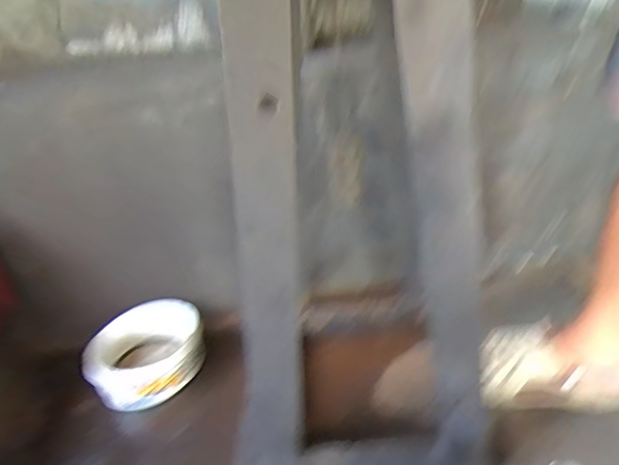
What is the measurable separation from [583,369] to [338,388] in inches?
16.69

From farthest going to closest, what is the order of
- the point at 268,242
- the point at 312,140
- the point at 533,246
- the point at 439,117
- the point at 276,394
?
1. the point at 533,246
2. the point at 312,140
3. the point at 276,394
4. the point at 268,242
5. the point at 439,117

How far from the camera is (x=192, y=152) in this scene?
0.97 m

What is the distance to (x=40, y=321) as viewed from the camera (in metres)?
0.93

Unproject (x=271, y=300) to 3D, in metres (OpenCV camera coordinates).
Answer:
(-0.046, 0.082, 0.571)

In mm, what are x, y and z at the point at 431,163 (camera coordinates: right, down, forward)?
(124, -70, 478)

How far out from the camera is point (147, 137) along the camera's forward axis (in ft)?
3.05

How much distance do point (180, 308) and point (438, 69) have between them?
75.4cm

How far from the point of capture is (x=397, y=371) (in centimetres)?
87.7

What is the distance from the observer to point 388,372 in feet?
2.91

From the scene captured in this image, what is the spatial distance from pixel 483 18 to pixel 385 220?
0.43m

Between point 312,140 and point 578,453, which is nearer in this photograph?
point 578,453

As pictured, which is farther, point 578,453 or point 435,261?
point 578,453

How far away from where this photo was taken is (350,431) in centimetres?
81.2

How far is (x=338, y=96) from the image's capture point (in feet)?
2.82

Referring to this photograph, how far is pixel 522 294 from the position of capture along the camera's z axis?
1.10m

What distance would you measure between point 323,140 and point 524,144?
406mm

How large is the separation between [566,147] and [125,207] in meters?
1.01

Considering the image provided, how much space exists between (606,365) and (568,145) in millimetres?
455

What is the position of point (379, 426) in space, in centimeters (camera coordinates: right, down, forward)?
(12.0, 33.4, 81.2)

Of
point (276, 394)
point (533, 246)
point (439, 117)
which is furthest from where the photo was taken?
point (533, 246)

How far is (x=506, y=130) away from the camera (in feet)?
2.96

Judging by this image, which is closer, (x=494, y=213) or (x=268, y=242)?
(x=268, y=242)
